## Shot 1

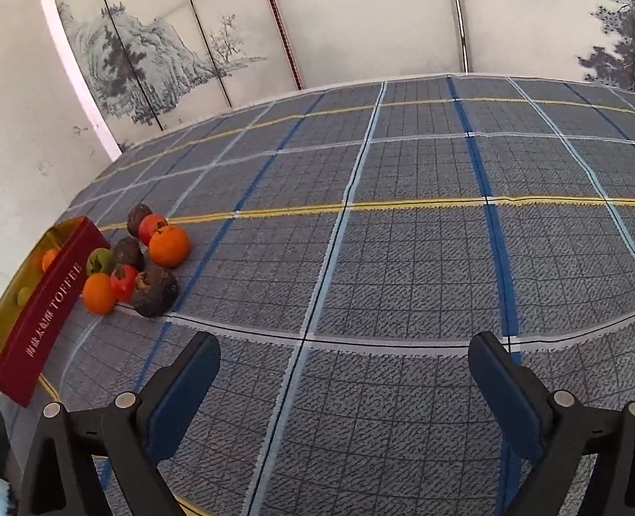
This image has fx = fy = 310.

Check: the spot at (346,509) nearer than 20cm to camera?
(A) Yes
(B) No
A
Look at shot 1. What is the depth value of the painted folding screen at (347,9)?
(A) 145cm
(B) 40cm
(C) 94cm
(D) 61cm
D
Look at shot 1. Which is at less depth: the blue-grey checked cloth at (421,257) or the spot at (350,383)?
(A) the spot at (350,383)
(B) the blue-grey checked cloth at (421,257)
A
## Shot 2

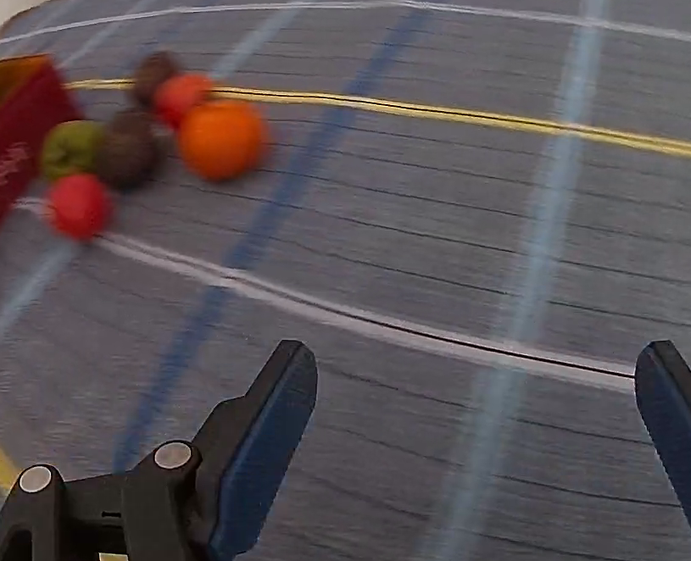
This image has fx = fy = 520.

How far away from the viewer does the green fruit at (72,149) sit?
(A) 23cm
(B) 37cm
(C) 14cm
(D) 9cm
A
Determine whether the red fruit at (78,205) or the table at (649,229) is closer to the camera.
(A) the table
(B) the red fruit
A
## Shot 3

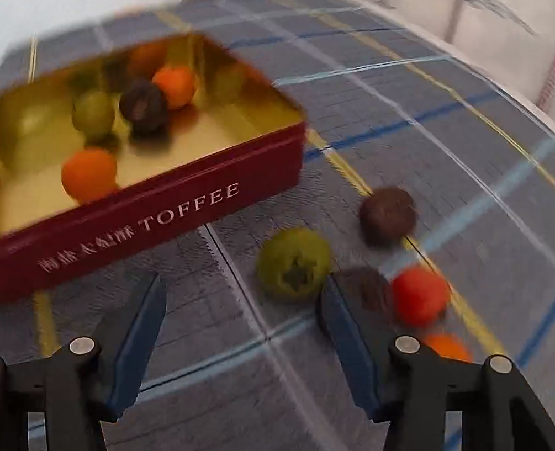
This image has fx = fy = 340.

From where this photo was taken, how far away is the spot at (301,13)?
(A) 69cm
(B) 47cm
B
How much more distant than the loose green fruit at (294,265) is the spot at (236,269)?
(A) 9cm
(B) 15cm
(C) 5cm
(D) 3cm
D
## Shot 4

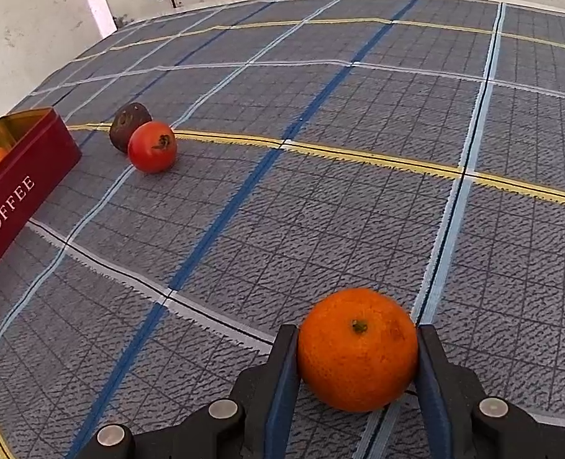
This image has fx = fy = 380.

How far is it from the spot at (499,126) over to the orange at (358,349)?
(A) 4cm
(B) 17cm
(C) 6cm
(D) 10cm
B
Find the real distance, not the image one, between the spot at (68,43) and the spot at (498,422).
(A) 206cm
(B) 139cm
A
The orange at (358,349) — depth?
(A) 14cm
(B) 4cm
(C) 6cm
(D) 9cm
D
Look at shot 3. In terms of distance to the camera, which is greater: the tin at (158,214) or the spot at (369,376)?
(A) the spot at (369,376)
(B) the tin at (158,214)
B
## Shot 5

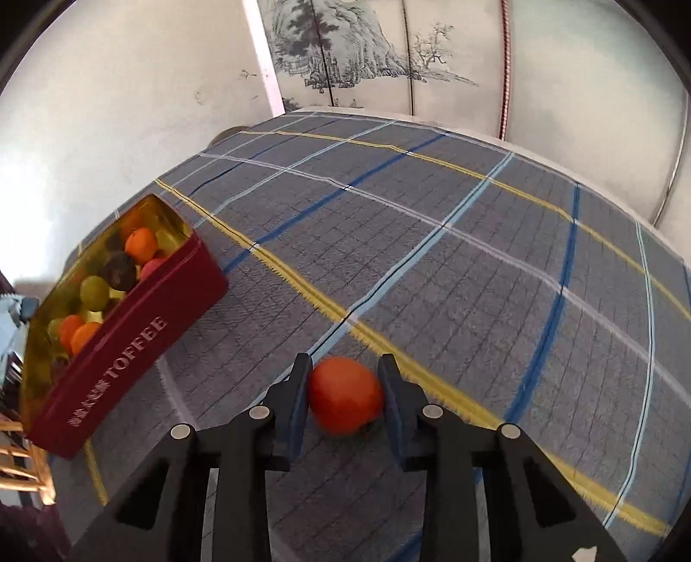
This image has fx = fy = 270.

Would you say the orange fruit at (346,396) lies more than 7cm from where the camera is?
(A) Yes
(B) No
A
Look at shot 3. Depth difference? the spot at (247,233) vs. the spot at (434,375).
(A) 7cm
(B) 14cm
B
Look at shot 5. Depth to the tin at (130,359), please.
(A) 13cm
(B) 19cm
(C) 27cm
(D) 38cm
A
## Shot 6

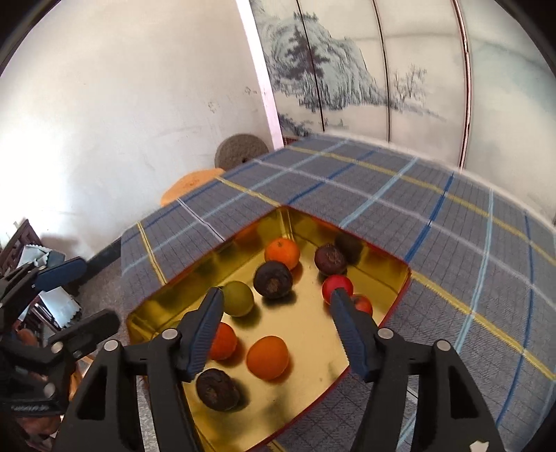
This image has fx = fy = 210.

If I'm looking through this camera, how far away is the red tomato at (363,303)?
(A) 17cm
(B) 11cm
A
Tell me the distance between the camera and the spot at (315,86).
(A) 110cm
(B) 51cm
A
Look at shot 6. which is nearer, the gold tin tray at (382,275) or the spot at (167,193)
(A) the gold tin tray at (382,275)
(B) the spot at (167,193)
A
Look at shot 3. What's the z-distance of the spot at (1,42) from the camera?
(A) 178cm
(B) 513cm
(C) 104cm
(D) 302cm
C
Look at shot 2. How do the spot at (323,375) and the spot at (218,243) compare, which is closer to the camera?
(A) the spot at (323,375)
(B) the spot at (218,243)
A
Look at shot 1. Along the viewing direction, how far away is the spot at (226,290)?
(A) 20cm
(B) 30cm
A
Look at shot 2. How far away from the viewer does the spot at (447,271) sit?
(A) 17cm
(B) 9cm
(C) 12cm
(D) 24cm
A
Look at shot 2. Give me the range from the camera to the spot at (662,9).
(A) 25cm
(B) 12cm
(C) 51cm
A
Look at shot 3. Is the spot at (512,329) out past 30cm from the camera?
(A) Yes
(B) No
B
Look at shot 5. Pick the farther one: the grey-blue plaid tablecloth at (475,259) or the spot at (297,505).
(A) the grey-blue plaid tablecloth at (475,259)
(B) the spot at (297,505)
A
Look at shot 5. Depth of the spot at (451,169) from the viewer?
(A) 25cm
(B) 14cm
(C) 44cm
A
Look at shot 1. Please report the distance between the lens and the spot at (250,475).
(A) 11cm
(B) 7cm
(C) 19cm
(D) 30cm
A
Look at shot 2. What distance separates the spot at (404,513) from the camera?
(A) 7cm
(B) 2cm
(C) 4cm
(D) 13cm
D
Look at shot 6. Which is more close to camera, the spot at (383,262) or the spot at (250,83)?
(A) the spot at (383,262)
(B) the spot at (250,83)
A
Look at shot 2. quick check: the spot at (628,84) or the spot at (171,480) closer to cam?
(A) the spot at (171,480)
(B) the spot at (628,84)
A
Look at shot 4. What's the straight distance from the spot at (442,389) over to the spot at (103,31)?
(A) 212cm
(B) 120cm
A
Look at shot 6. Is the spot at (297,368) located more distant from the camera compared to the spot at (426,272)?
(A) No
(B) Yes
A
